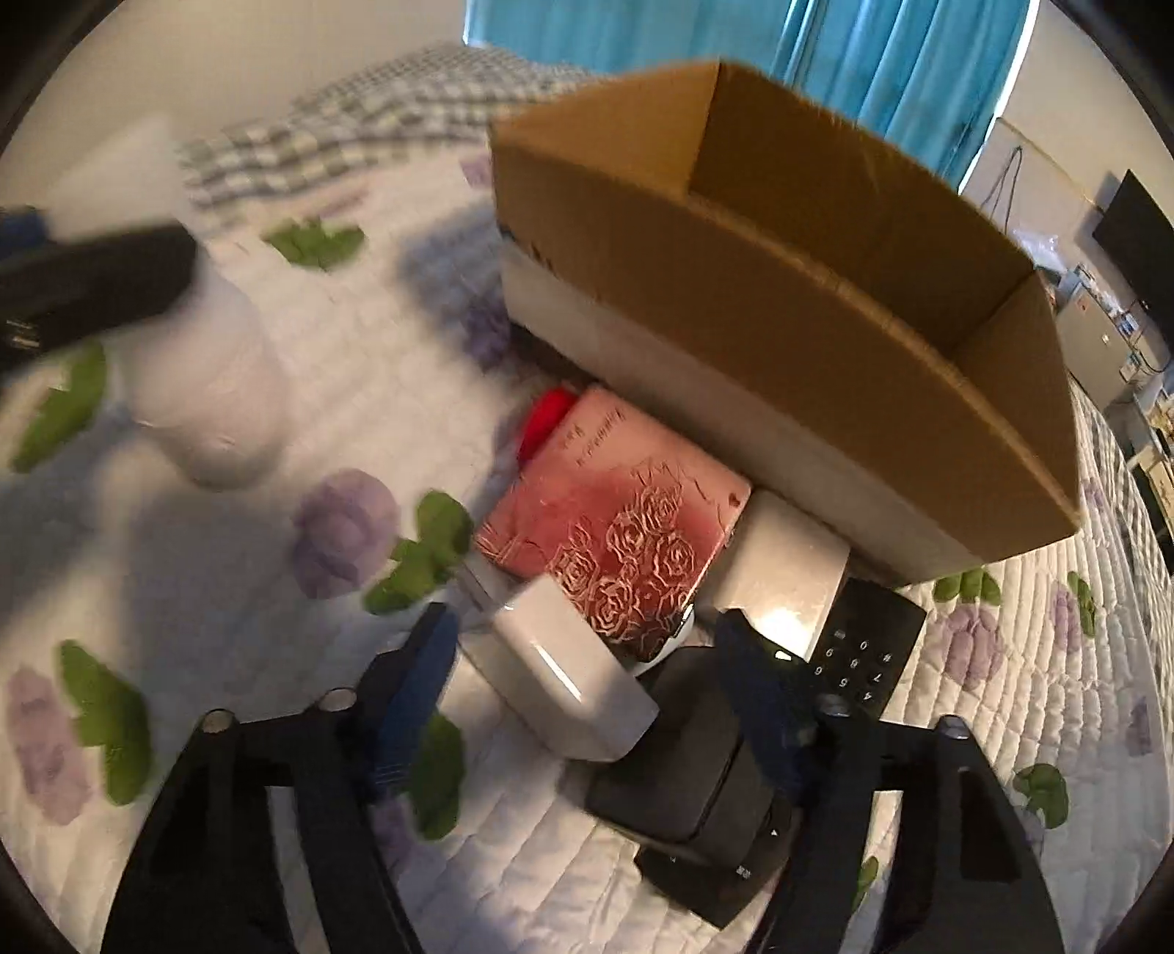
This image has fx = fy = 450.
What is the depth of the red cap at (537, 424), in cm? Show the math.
True size ~ 3.0 cm
Opposite edges: (516, 451), (567, 386)
Size in pixels = sqrt((567 - 516)**2 + (451 - 386)**2) = 83 px
Distance = focal length * true size / size in pixels = 450 * 3.0 / 83 = 16.3 cm
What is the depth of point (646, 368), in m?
0.14
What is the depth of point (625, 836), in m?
0.11
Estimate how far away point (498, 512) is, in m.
0.13
